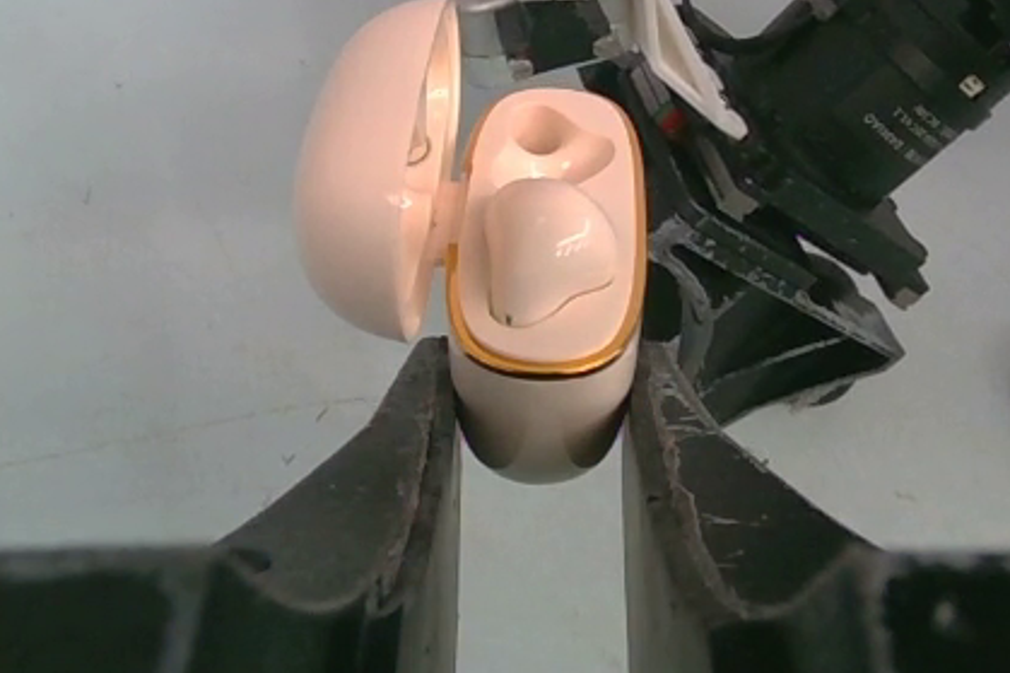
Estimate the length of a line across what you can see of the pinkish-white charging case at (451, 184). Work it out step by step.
Physical size ~ 4.9 cm
Endpoints: (334, 65), (633, 370)
Apparent size = sqrt((633 - 334)**2 + (370 - 65)**2) = 427 px
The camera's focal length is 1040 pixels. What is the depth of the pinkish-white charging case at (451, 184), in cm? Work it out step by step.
Distance = focal length * physical size / apparent size = 1040 * 4.9 / 427 = 11.9 cm
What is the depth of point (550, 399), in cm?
11.1
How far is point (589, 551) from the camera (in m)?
0.308
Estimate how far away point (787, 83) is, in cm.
26.6
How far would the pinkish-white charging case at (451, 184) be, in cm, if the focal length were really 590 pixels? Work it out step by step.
Distance = focal length * physical size / apparent size = 590 * 4.9 / 427 = 6.8 cm
